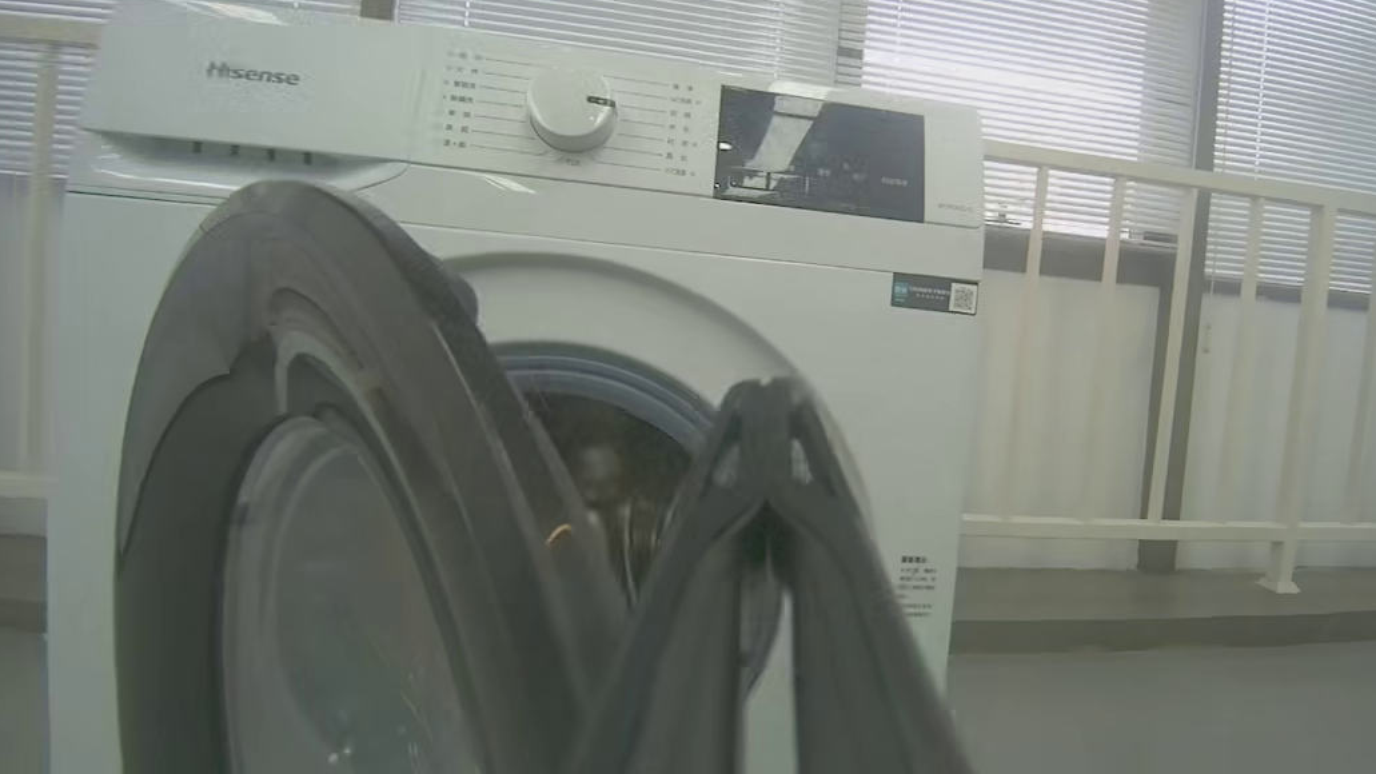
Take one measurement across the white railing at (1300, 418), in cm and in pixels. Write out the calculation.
Real span ~ 95.3 cm
Edge pixels: (1276, 590), (1334, 191)
Apparent span = sqrt((1334 - 1276)**2 + (590 - 191)**2) = 403 px
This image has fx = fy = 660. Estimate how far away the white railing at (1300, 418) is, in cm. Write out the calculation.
Distance = focal length * real span / apparent span = 660 * 95.3 / 403 = 156.1 cm
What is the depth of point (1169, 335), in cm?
156.6
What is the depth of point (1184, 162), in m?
1.558
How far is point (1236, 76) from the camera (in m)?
1.569
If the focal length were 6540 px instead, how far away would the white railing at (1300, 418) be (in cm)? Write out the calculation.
Distance = focal length * real span / apparent span = 6540 * 95.3 / 403 = 1546.6 cm
